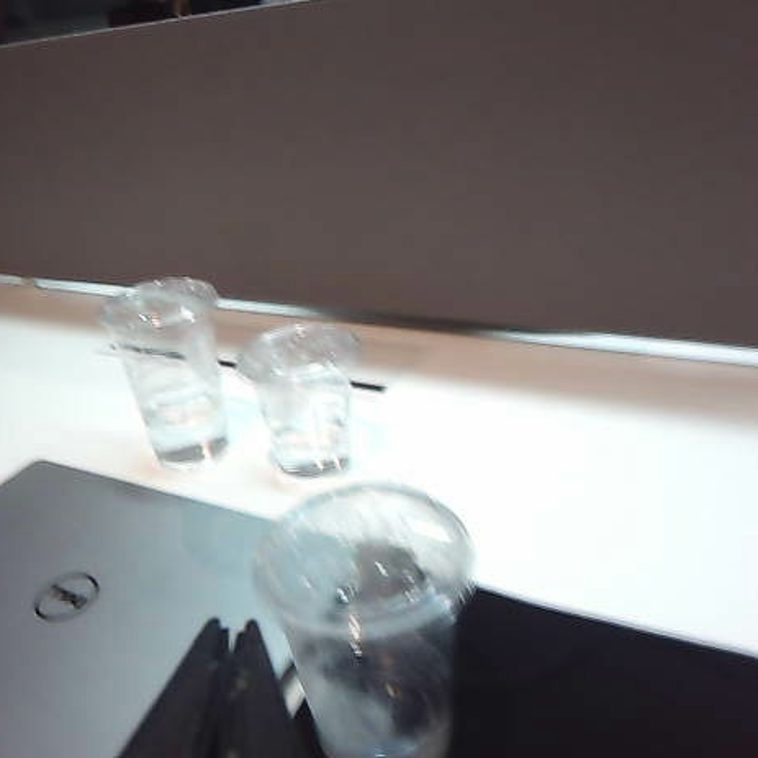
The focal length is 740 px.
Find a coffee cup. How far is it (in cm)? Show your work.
Location: (367, 619)
Edge pixels: (274, 620), (454, 620)
Span in the image = 454 - 274 = 180 px
Actual span ~ 7.4 cm
Depth = focal length * actual span / span in the image = 740 * 7.4 / 180 = 30.4 cm
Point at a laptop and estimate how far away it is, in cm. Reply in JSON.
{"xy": [82, 611], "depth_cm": 46.6}
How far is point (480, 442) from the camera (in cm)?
60.4
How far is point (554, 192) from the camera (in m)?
0.657
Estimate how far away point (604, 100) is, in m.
0.600
